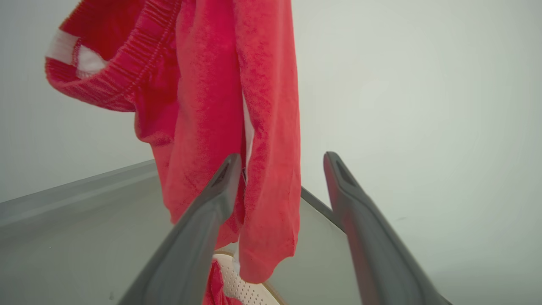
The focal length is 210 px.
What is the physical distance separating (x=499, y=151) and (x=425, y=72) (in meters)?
0.25

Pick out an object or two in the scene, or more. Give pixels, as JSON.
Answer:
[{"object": "basket", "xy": [245, 288]}, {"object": "garment", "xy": [211, 105]}]

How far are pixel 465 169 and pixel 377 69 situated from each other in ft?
1.14

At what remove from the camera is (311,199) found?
0.84 meters

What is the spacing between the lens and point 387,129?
0.62m

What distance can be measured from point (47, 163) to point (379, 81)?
0.94 meters

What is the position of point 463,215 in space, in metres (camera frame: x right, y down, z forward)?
(0.493, 0.123, 0.532)

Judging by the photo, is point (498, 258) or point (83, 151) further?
point (83, 151)

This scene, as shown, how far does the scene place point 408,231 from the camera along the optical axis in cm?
64.1

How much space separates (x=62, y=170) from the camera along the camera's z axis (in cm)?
58.3

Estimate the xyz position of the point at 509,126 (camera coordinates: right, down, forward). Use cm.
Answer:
(51.1, -9.0, 43.3)

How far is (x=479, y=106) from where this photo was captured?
0.46 meters

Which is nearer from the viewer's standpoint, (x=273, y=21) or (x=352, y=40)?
(x=273, y=21)

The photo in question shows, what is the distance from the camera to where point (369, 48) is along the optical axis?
0.60 meters

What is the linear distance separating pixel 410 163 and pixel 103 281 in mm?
784

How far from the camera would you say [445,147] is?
527 mm

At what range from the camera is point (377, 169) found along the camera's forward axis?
0.66 m

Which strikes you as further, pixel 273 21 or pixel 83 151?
pixel 83 151
